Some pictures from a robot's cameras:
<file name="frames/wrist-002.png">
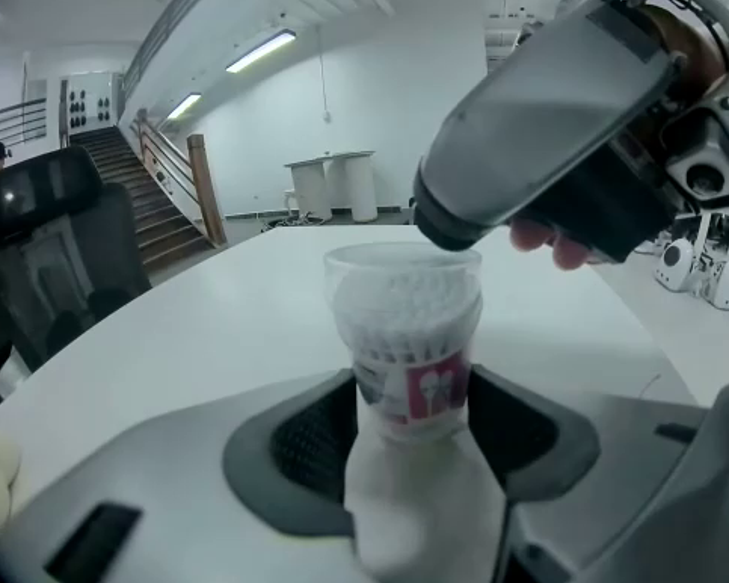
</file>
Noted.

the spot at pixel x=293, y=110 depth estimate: 2.48 m
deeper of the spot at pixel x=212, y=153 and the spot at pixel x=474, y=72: the spot at pixel x=212, y=153
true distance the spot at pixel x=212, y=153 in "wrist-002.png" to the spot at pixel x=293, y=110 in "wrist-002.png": 2.16 m
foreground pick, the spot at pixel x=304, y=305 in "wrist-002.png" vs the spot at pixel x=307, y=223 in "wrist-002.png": the spot at pixel x=304, y=305 in "wrist-002.png"
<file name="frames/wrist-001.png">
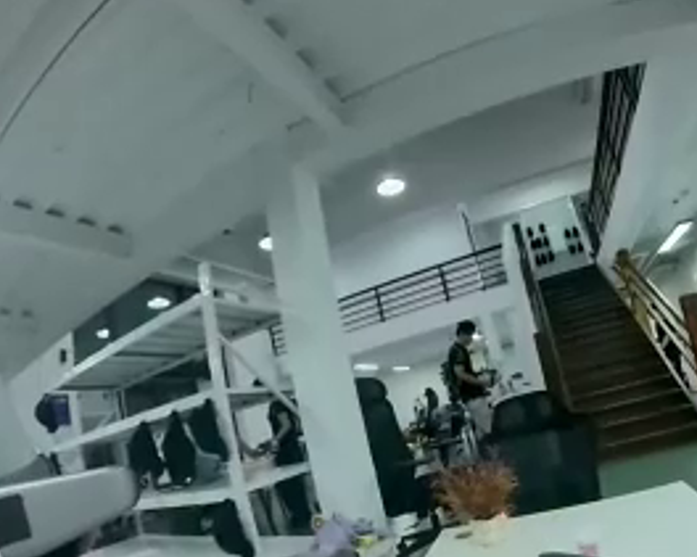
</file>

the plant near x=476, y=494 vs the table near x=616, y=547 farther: the plant
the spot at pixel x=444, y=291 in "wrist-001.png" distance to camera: 7.20 m
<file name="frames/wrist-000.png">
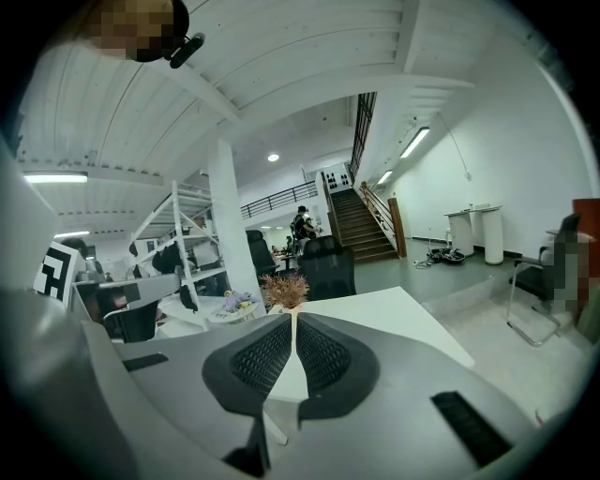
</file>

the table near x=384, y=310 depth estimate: 0.55 m
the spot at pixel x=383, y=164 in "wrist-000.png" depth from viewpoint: 3.46 m
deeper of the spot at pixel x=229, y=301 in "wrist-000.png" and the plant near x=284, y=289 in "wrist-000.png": the spot at pixel x=229, y=301 in "wrist-000.png"
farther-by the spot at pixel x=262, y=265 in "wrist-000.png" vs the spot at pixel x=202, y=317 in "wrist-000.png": 0.87 m
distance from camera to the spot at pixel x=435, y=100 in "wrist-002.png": 1.77 m
